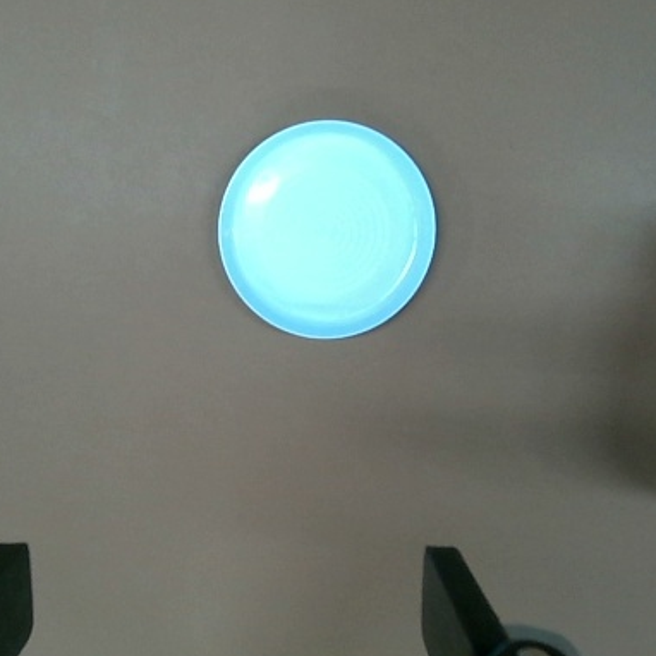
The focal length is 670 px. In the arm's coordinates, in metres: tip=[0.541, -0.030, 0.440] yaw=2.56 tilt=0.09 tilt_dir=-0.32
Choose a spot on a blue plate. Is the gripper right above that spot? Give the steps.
Blue plate: at (327, 230)
Spot straight below the gripper: (302, 345)
Gap right in the picture ≈ 0.024 m
Gap up in the picture ≈ 0.102 m
Picture right, in the arm's axes = (cos(yaw), sin(yaw)) = (cos(2.56), sin(2.56)) = (-0.836, 0.549)
Picture up, in the arm's axes = (-sin(yaw), cos(yaw)) = (-0.549, -0.836)
Move = gap right × picture right + gap up × picture up = 0.024 × (-0.836, 0.549) + 0.102 × (-0.549, -0.836) = (-0.076, -0.072) m
Goal = tip + move = (0.541, -0.030) + (-0.076, -0.072) = (0.465, -0.102) m
Distance to move = √((-0.076)² + (-0.072)²) = 0.105 m
Lined up (within 0.02 m)? 0.105 ≥ 0.02, so no
